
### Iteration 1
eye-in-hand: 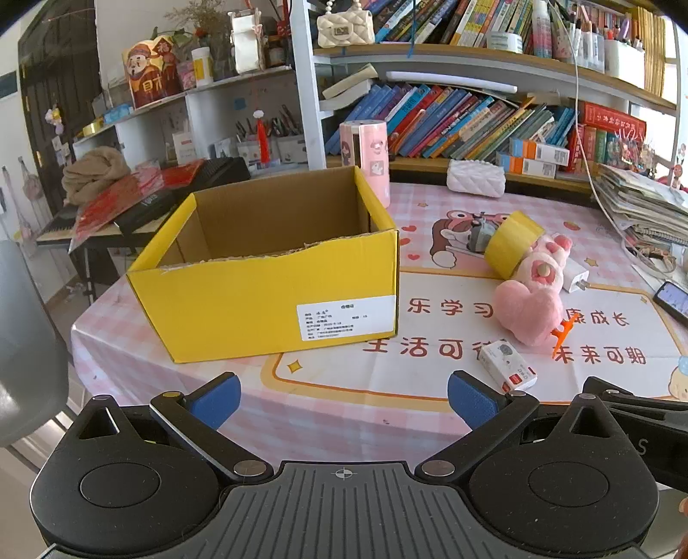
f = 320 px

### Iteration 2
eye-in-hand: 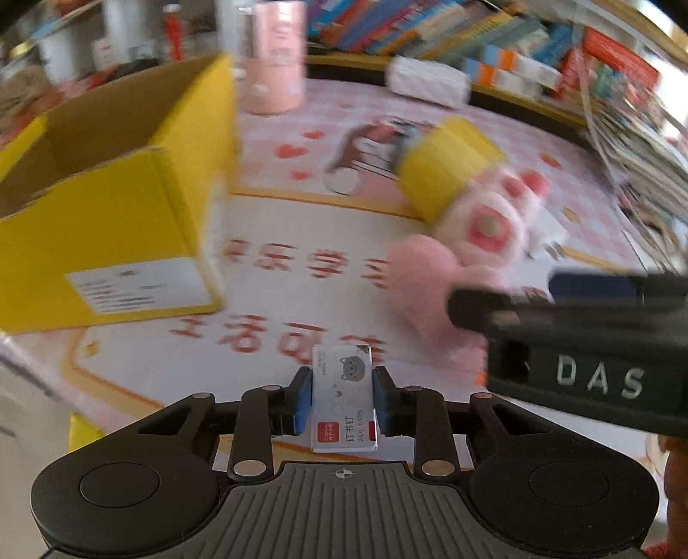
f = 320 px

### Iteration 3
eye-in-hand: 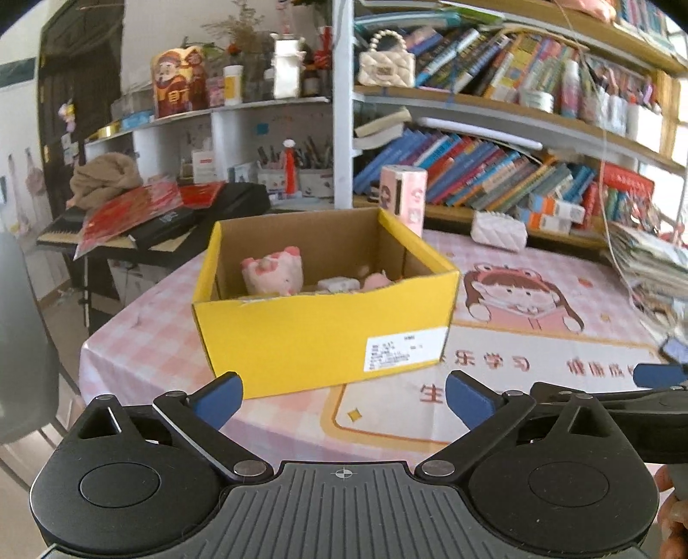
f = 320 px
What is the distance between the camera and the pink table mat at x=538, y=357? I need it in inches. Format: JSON {"result_in": 13.8}
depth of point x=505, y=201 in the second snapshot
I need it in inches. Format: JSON {"result_in": 7.0}
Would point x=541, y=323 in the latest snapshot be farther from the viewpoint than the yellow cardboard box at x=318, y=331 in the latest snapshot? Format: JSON {"result": true}
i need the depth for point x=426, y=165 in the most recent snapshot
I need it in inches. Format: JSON {"result_in": 29.1}
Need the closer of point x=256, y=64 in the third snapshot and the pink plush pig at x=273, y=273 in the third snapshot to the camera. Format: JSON {"result": "pink plush pig at x=273, y=273 in the third snapshot"}
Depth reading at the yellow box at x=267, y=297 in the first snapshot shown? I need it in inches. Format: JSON {"result_in": 10.5}
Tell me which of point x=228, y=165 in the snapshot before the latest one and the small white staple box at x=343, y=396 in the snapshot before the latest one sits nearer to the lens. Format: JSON {"result": "small white staple box at x=343, y=396 in the snapshot before the latest one"}
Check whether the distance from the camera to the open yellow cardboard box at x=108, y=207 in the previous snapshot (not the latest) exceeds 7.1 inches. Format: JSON {"result": false}
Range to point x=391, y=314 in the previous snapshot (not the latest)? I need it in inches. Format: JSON {"result_in": 8.0}
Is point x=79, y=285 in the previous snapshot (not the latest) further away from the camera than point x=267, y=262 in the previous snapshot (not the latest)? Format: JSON {"result": false}
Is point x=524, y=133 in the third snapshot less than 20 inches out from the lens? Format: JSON {"result": false}
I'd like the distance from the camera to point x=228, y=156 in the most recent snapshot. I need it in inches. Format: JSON {"result_in": 35.2}
